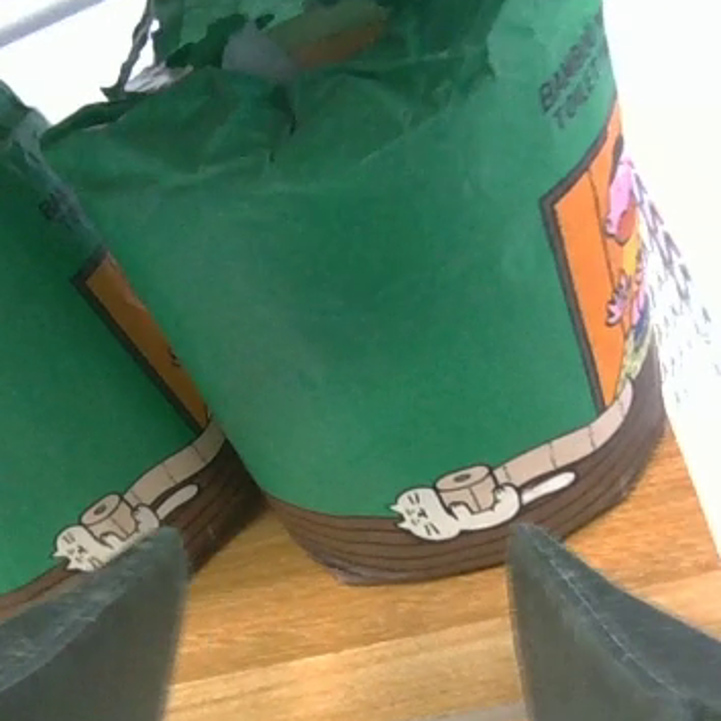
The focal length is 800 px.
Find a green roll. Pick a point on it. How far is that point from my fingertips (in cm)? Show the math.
Where the fingertips would meet: pixel (343, 548), depth: about 14.9 cm
Green roll: pixel (381, 245), depth: about 14.4 cm
Forward = object depth - fingertip depth = 14.4 - 14.9 = -0.5 cm
Right of the fingertips: about 0.7 cm
Down from the fingertips: about -5.5 cm
Straight-line distance = sqrt(forward^2 + right^2 + down^2) = sqrt((-0.5)^2 + 0.7^2 + (-5.5)^2) = 5.6 cm
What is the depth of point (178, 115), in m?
0.145
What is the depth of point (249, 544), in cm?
23.5
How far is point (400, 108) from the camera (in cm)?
13.4
